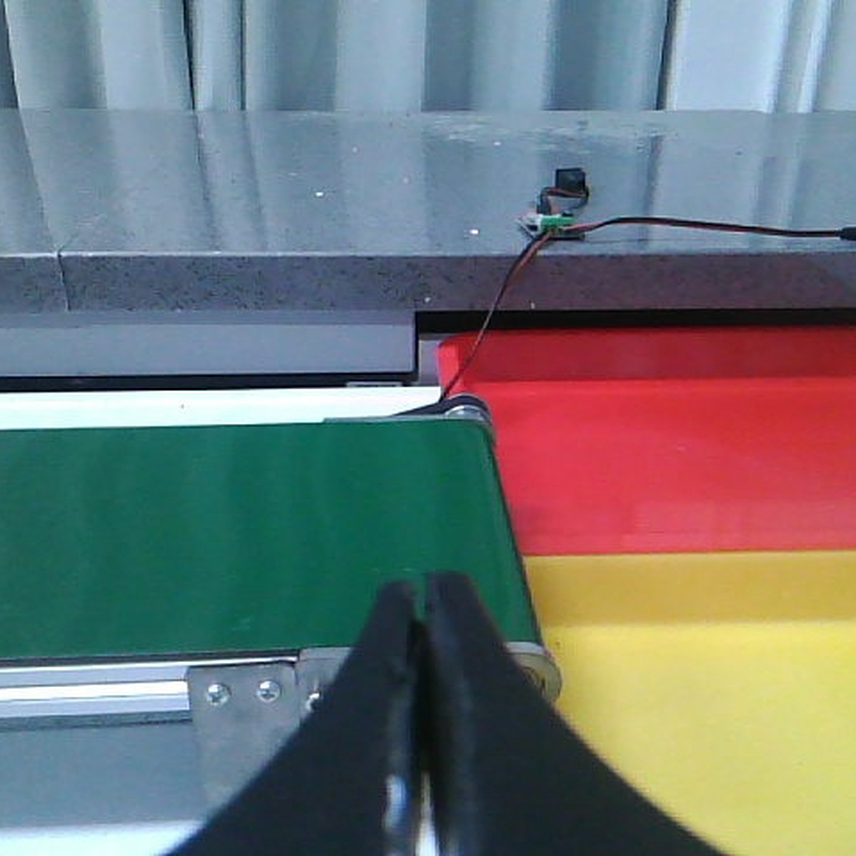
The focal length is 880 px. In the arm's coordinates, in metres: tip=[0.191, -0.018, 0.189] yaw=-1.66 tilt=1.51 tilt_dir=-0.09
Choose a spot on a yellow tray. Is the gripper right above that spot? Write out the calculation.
Yellow tray: pixel (796, 699)
Going straight down, the gripper lands: below the image
Offset right in the image ≈ 0.138 m
Offset up in the image ≈ 0.174 m
Image right, in the arm's axes = (cos(yaw), sin(yaw)) = (cos(-1.66), sin(-1.66)) = (-0.089, -0.996)
Image up, in the arm's axes = (-sin(yaw), cos(yaw)) = (0.996, -0.089)
Move = offset right * image right + offset up * image up = 0.138 * (-0.089, -0.996) + 0.174 * (0.996, -0.089) = (0.161, -0.153) m
Goal = tip + move = (0.191, -0.018) + (0.161, -0.153) = (0.352, -0.171) m
Distance to move = sqrt(0.161^2 + (-0.153)^2) = 0.222 m
Lined up (within 0.02 m)? 0.222 >= 0.02, so no
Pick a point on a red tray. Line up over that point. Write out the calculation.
Red tray: pixel (648, 441)
Going straight down, the gripper lands: below the image
Offset right in the image ≈ 0.130 m
Offset up in the image ≈ 0.385 m
Image right, in the arm's axes = (cos(yaw), sin(yaw)) = (cos(-1.66), sin(-1.66)) = (-0.089, -0.996)
Image up, in the arm's axes = (-sin(yaw), cos(yaw)) = (0.996, -0.089)
Move = offset right * image right + offset up * image up = 0.130 * (-0.089, -0.996) + 0.385 * (0.996, -0.089) = (0.372, -0.164) m
Goal = tip + move = (0.191, -0.018) + (0.372, -0.164) = (0.563, -0.182) m
Distance to move = sqrt(0.372^2 + (-0.164)^2) = 0.407 m
Lined up before the move (within 0.02 m)? 0.407 >= 0.02, so no
